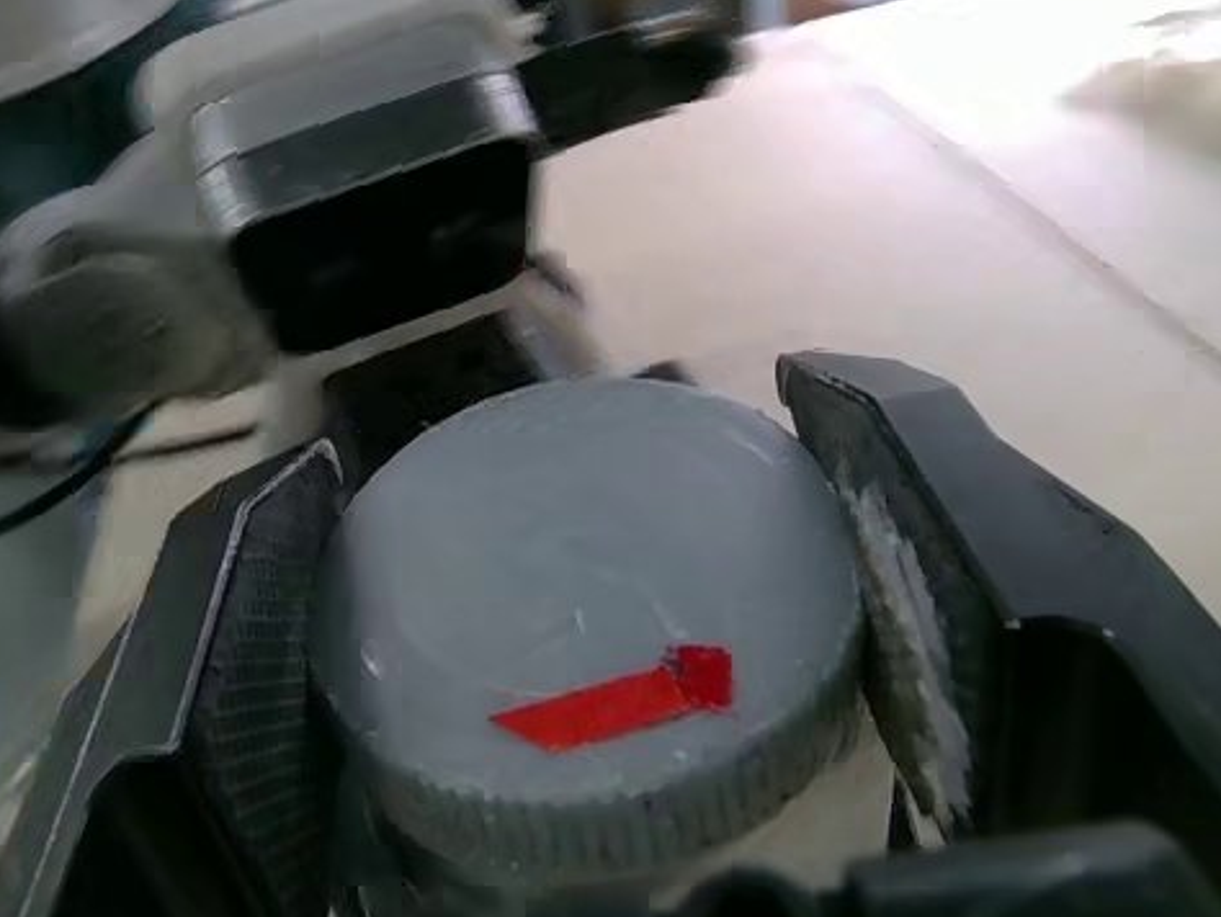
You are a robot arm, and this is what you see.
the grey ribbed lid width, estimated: 43 millimetres
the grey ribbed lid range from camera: 90 millimetres
